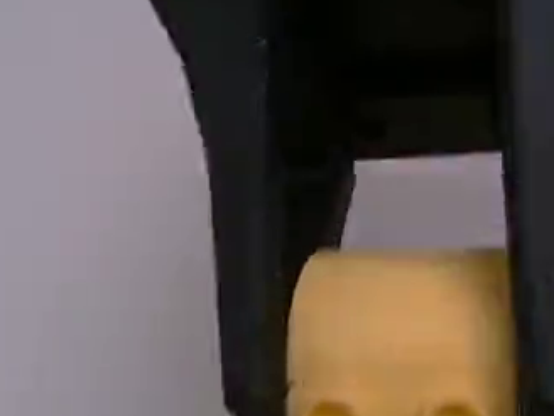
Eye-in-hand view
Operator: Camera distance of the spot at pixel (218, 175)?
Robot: around 9.2 centimeters
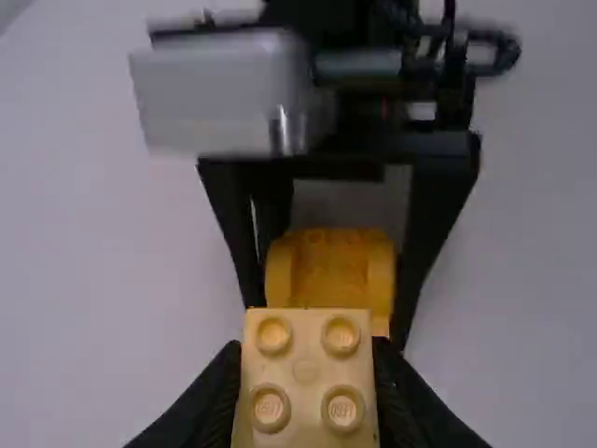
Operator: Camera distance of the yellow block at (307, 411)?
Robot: around 8.1 centimeters
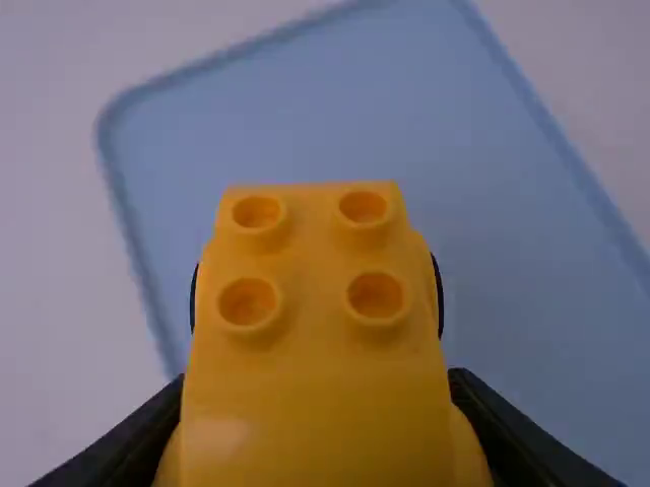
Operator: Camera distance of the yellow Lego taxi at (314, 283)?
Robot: around 8.0 centimeters
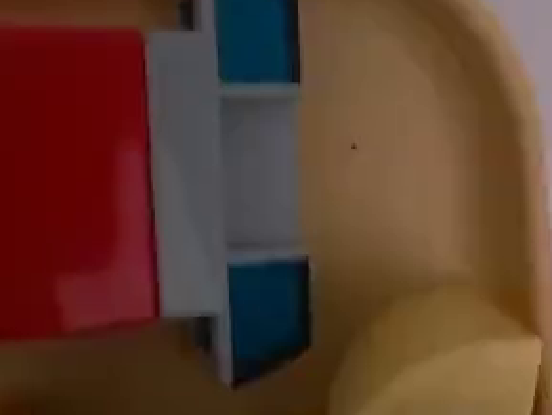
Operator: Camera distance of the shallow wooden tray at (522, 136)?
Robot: around 9.5 centimeters
